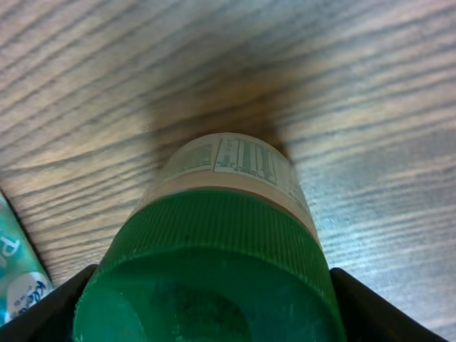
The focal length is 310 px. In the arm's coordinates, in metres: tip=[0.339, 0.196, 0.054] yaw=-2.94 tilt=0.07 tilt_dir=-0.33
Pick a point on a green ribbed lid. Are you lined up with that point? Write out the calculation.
Green ribbed lid: at (212, 275)
Where the gripper would land: (231, 194)
Gap right in the picture ≈ -0.002 m
Gap up in the picture ≈ 0.022 m (as if seen from straight overhead; perspective puts the point's pixel below the landing spot)
Picture right, in the arm's axes = (cos(yaw), sin(yaw)) = (cos(-2.94), sin(-2.94)) = (-0.980, -0.200)
Picture up, in the arm's axes = (-sin(yaw), cos(yaw)) = (0.200, -0.980)
Move = gap right × picture right + gap up × picture up = -0.002 × (-0.980, -0.200) + 0.022 × (0.200, -0.980) = (0.006, -0.021) m
New position = tip + move = (0.339, 0.196) + (0.006, -0.021) = (0.345, 0.175) m
Length of the move = √(0.006² + (-0.021)²) = 0.022 m
Lined up (within 0.02 m)? 0.022 ≥ 0.02, so no
